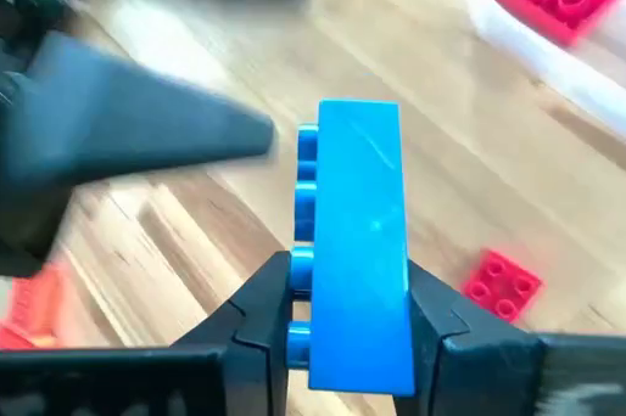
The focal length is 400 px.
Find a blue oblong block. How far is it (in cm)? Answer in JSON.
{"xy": [358, 246], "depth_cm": 8.2}
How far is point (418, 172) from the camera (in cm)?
25.5
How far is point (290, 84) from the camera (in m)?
0.29
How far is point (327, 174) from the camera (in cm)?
8.9
